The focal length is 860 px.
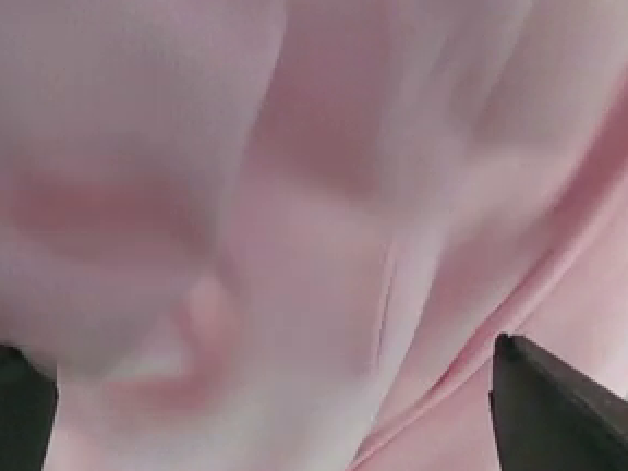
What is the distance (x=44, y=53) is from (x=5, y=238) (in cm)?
3.3

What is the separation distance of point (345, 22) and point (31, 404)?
3.33 inches

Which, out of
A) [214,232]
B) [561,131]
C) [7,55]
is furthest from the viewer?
[561,131]

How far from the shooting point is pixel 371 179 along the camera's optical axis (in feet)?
0.546

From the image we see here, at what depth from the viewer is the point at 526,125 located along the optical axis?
0.587 ft

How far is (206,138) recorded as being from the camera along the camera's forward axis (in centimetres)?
15.2

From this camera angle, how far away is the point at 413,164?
17.0 centimetres

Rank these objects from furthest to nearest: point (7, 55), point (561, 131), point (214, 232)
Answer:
1. point (561, 131)
2. point (214, 232)
3. point (7, 55)

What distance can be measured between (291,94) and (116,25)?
0.034m

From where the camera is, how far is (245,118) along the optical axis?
6.03 inches

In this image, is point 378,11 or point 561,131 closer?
point 378,11

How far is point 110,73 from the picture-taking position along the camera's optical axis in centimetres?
14.2

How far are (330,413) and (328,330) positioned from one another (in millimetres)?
19

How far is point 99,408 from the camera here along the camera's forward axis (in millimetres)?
167

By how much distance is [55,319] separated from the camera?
0.151 m

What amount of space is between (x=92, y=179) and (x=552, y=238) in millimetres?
105

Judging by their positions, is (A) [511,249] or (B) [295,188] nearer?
(B) [295,188]

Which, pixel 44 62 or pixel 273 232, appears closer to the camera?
pixel 44 62

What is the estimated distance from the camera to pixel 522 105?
0.176 meters

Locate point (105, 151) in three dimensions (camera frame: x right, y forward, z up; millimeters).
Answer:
(-36, 149, 15)

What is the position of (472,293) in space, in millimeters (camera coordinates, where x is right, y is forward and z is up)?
(35, 192, -13)

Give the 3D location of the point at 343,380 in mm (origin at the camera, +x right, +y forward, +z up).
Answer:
(6, 174, -30)

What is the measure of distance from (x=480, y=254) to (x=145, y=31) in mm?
89
